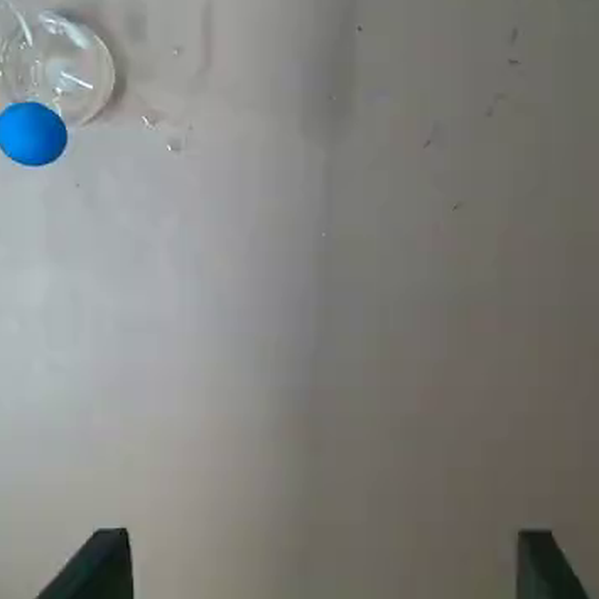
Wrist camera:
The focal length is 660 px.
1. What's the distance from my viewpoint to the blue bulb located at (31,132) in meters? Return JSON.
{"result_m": 0.334}
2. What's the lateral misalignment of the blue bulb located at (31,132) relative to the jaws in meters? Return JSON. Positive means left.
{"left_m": 0.164}
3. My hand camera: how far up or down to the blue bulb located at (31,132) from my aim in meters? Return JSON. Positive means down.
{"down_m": -0.124}
